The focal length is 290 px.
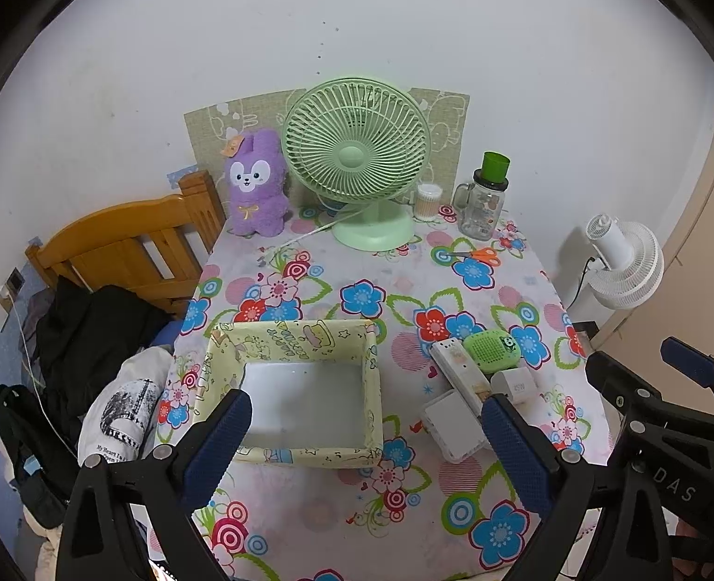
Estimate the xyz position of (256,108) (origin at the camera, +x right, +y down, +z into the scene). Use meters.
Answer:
(-0.206, -0.375, 0.473)

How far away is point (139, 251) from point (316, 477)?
790 millimetres

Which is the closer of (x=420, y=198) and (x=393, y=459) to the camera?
(x=393, y=459)

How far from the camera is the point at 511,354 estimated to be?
14.83 inches

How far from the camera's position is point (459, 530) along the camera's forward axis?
234 mm

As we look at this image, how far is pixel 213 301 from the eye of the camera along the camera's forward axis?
18.83 inches

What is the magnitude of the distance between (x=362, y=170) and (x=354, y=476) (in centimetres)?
40.4

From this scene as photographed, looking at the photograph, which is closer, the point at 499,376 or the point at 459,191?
the point at 499,376

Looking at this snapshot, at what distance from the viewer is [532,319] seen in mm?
436

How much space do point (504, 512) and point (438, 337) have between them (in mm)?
277

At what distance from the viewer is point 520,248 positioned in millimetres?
560

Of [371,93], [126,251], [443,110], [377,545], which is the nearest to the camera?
[377,545]

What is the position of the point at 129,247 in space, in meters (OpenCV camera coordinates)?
(-0.671, -0.141, 0.643)

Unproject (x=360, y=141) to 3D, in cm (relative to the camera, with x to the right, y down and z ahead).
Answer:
(0.3, -19.9, 34.6)

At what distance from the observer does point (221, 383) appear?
30.9 cm

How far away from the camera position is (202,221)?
0.61 metres

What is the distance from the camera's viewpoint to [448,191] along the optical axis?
646mm

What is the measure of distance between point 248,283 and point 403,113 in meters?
0.39

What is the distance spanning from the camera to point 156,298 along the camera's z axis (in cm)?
80.9

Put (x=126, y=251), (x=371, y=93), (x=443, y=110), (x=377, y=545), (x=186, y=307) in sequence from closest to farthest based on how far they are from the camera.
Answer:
(x=377, y=545) < (x=371, y=93) < (x=443, y=110) < (x=126, y=251) < (x=186, y=307)

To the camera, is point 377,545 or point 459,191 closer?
point 377,545

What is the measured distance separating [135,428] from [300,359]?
1.432 ft

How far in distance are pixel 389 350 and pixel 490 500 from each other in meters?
0.26
